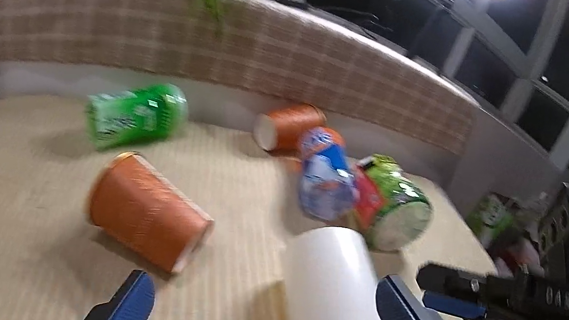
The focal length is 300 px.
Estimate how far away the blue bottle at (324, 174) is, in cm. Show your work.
True span ≈ 5.8 cm
Endpoints: (301, 174), (353, 174)
Span in pixels = 353 − 301 = 52 px
Depth = focal length × true span ÷ span in pixels = 300 × 5.8 ÷ 52 = 33.5 cm
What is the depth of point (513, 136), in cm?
57.4
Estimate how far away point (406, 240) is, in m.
0.326
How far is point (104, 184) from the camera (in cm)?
19.5
